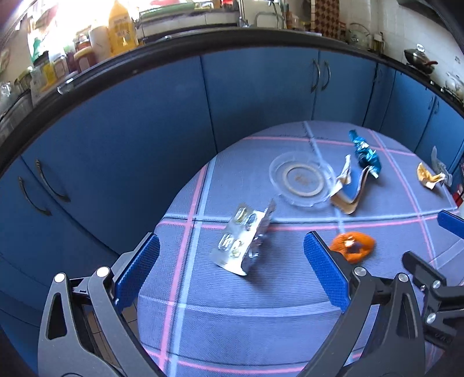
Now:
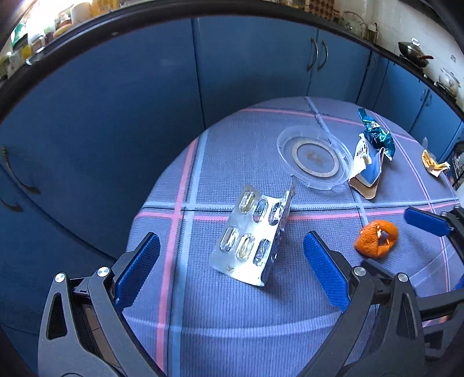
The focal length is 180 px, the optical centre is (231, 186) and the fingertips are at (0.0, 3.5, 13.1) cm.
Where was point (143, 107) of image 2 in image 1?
[162, 132]
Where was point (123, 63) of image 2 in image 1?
[142, 95]
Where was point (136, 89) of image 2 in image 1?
[155, 117]
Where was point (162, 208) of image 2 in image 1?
[178, 218]
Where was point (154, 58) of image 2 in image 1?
[169, 90]
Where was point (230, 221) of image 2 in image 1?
[227, 229]
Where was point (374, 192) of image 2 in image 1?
[354, 207]
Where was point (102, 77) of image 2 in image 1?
[125, 107]
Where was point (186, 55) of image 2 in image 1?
[197, 87]
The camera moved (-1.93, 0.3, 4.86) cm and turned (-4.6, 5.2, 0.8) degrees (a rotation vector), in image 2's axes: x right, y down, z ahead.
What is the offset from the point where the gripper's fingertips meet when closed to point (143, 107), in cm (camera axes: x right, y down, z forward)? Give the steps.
Same point in image 1: (162, 132)
Lens distortion: too large to triangulate
Depth ≈ 23.0 cm
Right of the camera ≈ -13.3 cm
Down from the camera ≈ -12.1 cm
Offset = (right, down, depth) - fingertips = (-13.3, -12.1, 23.0) - (0.0, 3.5, 13.1) = (-13.3, -15.6, 9.9) cm
Between the fingers? no
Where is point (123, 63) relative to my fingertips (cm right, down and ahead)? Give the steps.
Same point in image 1: (142, 95)
Lens distortion: too large to triangulate
Depth ≈ 16.2 cm
Right of the camera ≈ -14.3 cm
Down from the camera ≈ -16.3 cm
Offset = (right, down, depth) - fingertips = (-14.3, -16.3, 16.2) - (0.0, 3.5, 13.1) = (-14.3, -19.8, 3.1) cm
Between the fingers? no
